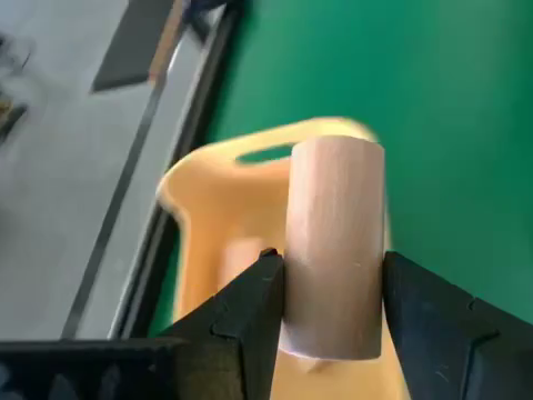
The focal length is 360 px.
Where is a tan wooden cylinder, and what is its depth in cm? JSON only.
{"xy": [331, 331], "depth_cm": 9.4}
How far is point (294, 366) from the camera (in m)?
0.264
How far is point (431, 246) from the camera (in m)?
0.272
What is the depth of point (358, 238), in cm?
9.9
